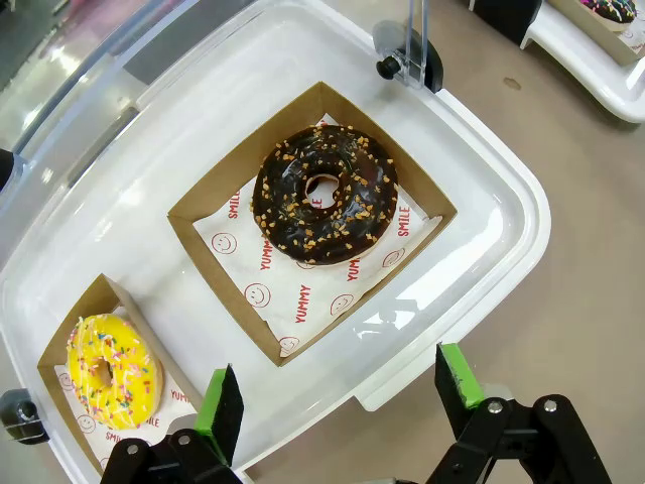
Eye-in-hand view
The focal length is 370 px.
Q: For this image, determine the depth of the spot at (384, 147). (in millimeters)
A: Depth: 229mm.
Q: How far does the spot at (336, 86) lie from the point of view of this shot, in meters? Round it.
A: 0.26m.
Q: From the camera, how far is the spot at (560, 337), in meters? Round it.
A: About 0.21m from the camera.
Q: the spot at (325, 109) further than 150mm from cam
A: Yes
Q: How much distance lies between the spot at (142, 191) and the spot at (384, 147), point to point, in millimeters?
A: Roughly 199mm in a straight line.
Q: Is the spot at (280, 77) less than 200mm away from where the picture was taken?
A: No
